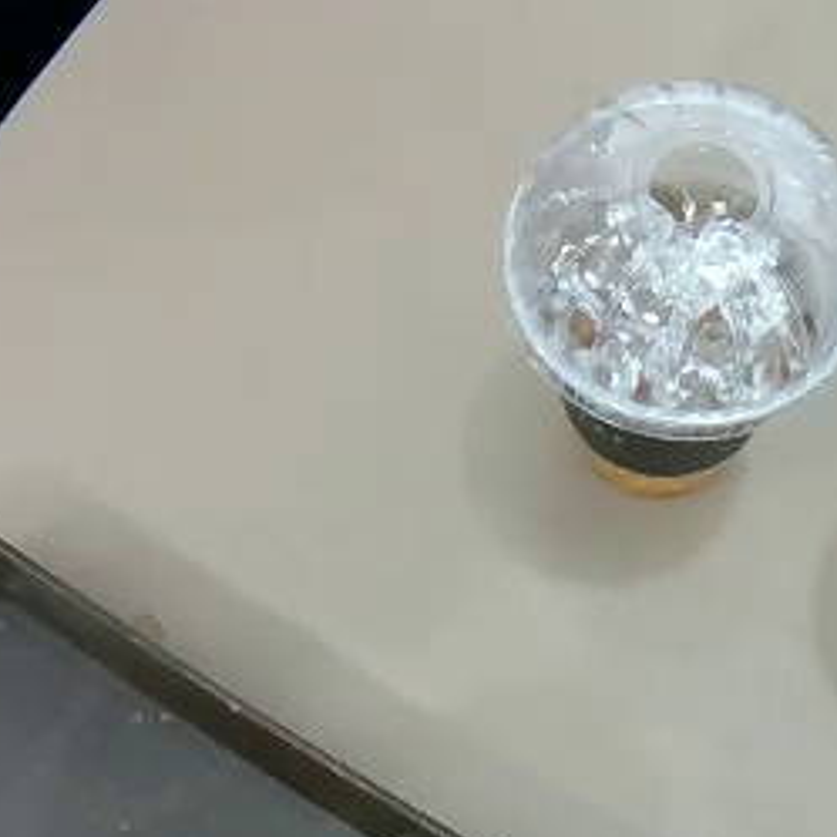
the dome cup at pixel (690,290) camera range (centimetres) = 27
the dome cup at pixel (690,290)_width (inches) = 4
